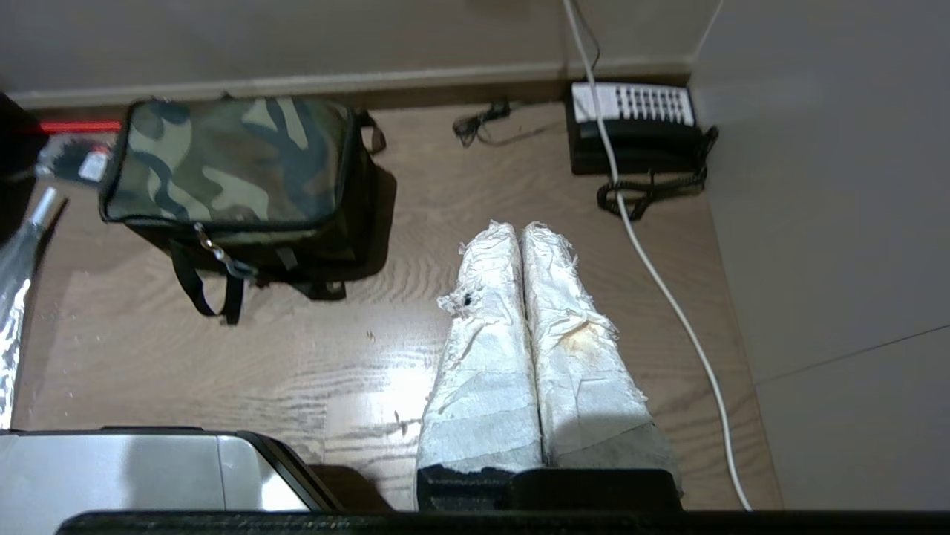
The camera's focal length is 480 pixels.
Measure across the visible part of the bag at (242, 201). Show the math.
Real size ≈ 29.7 cm
Edge pixels: (242, 99), (242, 299)
Apparent size = 299 − 99 = 200 px
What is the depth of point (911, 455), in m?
0.42
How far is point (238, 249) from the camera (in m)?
0.64
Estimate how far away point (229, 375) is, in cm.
69.9
